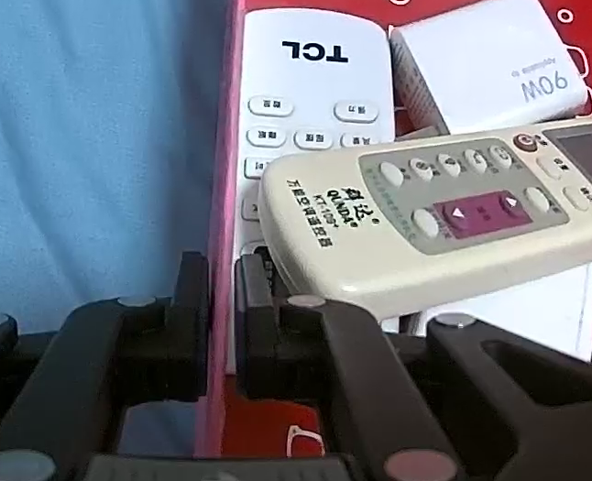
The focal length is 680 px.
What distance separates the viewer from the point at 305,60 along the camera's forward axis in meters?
0.227

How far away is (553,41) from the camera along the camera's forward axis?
229 mm

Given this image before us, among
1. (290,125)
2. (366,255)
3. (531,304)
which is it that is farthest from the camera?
(290,125)

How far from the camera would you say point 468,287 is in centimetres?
17.3

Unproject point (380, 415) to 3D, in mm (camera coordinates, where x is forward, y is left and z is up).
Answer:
(75, -10, -20)

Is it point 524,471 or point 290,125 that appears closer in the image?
point 524,471

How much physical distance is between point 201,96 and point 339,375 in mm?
172

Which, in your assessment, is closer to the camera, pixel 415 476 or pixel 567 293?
pixel 415 476

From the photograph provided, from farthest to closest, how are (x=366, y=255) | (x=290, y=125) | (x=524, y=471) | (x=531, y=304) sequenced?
(x=290, y=125) → (x=531, y=304) → (x=366, y=255) → (x=524, y=471)

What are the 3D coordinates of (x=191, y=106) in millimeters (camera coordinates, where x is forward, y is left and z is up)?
(236, 36, 47)

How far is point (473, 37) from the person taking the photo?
0.228 m

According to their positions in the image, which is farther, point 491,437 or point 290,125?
point 290,125

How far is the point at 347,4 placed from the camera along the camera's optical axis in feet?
0.819

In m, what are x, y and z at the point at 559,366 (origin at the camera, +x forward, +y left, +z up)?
(0.085, -0.034, -0.017)

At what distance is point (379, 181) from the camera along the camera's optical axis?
7.23 inches

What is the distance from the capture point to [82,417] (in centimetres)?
7.1

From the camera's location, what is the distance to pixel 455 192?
186mm

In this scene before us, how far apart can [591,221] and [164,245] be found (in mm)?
133

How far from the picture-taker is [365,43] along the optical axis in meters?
0.234

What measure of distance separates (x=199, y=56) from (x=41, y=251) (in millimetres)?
90

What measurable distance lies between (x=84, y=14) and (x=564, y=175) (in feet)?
0.585

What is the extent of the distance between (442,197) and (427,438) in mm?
118
